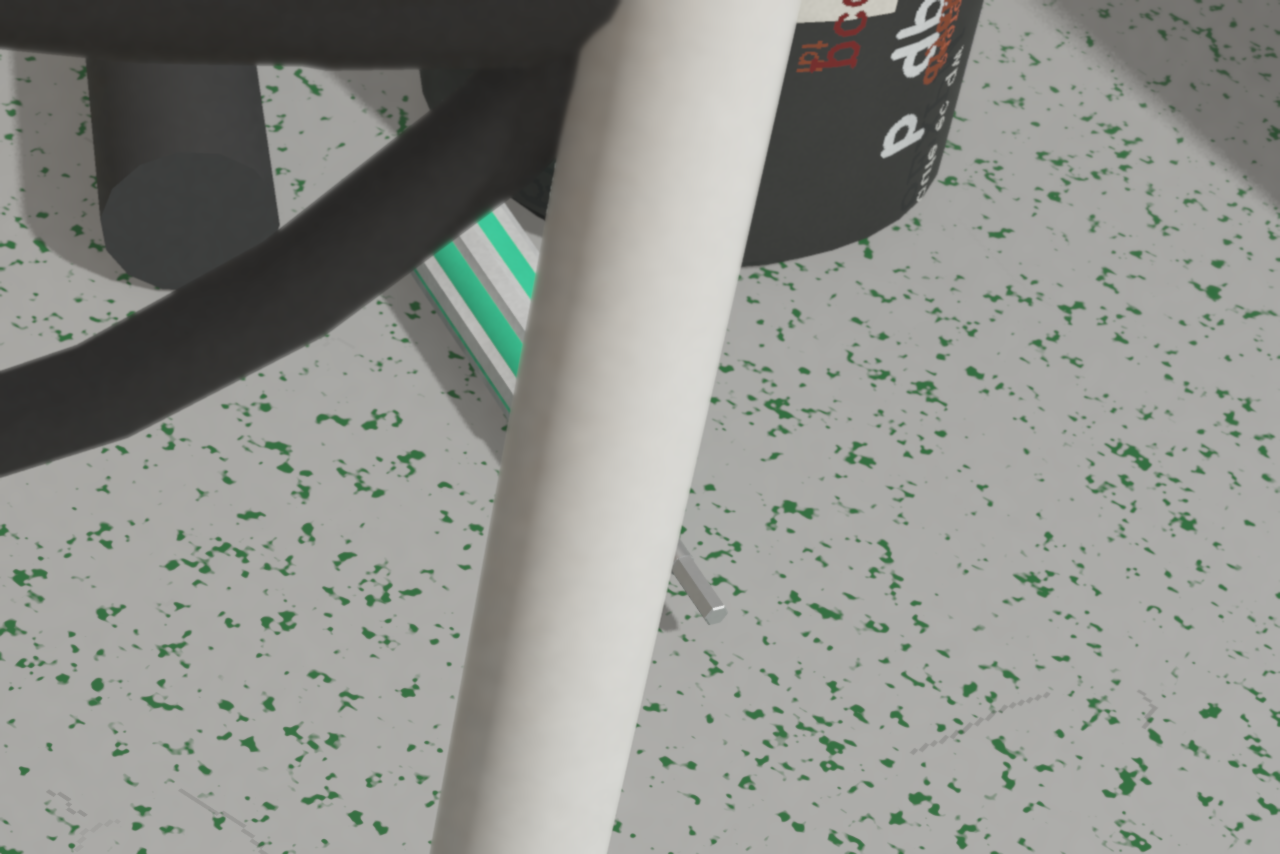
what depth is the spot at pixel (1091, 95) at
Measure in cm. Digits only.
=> 61.6
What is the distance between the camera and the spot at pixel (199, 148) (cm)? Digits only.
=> 52.6
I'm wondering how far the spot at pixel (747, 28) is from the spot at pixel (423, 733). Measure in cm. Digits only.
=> 27.5
